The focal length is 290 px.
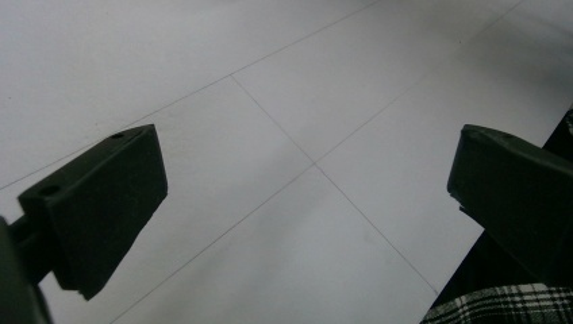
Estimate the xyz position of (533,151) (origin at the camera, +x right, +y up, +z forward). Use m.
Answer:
(0.061, 0.003, 0.072)

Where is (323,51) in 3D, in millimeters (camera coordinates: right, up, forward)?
(31, 94, 250)

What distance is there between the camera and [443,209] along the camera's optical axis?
0.200 meters

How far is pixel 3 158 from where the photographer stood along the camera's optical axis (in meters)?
0.162

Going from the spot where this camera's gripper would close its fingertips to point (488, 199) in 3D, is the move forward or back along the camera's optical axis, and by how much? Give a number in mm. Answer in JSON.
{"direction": "back", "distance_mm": 26}

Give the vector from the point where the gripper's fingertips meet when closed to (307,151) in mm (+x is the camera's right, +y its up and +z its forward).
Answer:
(10, 2, 94)

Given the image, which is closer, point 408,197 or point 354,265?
point 354,265

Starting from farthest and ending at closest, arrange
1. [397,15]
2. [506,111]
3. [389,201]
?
[397,15] → [506,111] → [389,201]

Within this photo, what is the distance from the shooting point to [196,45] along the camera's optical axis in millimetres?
227

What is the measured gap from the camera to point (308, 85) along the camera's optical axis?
0.229 metres

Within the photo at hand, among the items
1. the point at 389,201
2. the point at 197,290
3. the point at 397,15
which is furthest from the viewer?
the point at 397,15

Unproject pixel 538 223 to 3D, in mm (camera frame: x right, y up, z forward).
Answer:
(59, -14, 68)

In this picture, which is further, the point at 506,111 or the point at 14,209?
the point at 506,111

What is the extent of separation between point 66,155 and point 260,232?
12.1cm

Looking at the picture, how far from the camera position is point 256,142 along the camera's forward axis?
0.648 feet

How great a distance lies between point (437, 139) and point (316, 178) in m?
0.107

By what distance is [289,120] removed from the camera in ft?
0.691

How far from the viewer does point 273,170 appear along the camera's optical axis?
190 mm

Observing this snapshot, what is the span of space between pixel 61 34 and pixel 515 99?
377mm

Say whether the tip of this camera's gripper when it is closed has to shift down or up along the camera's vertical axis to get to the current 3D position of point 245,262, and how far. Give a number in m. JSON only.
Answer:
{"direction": "down", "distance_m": 0.060}

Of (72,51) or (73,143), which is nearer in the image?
(73,143)

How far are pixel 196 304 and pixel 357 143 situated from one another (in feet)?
0.472

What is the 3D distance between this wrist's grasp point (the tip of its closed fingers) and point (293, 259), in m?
0.084

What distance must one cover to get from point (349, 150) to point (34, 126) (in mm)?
198

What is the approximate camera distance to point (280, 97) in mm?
218

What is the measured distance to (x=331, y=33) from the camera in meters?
0.263

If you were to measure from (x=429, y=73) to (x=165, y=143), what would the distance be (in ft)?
0.748
